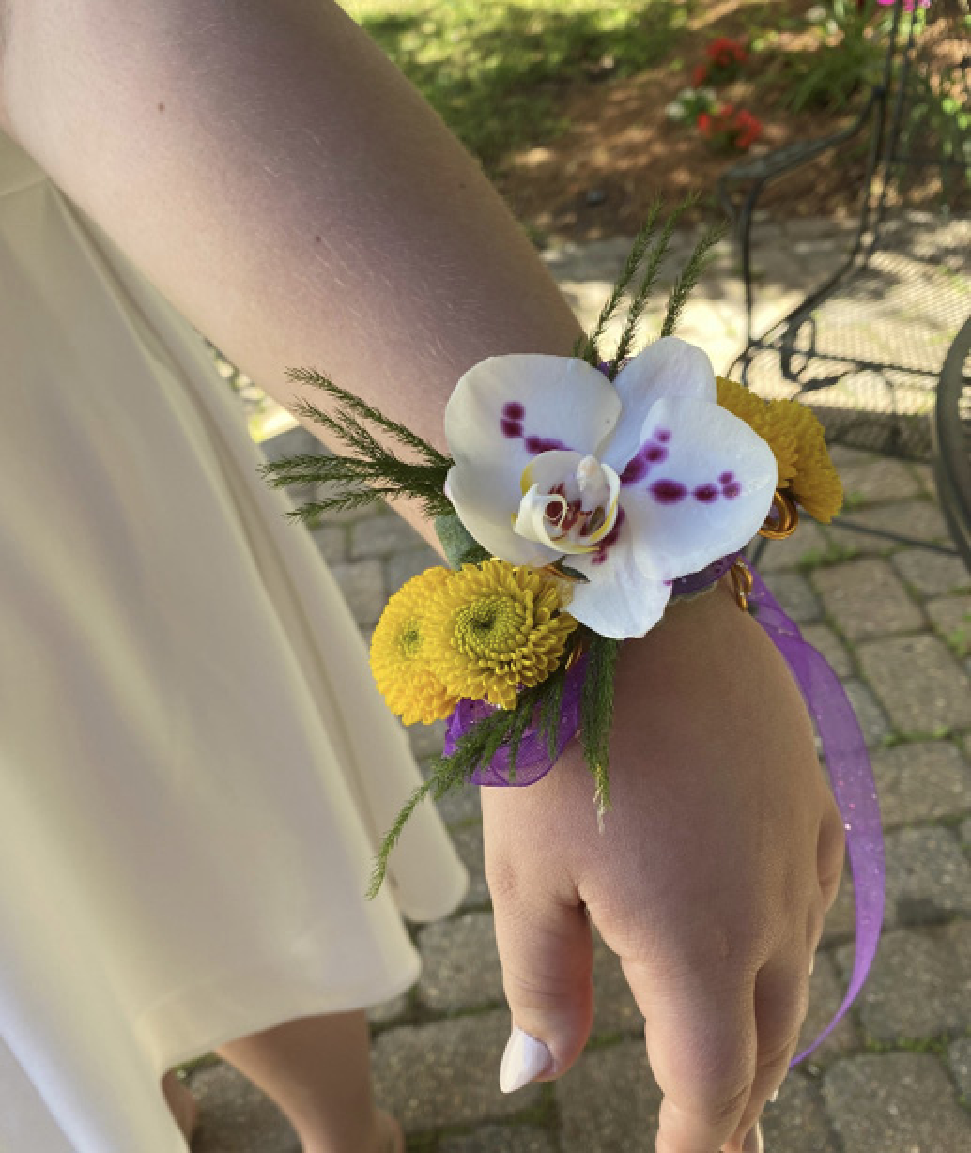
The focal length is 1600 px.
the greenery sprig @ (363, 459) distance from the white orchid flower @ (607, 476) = 8.1 centimetres.
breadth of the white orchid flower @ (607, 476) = 8.0 centimetres.
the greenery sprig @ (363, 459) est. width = 3.2 centimetres.
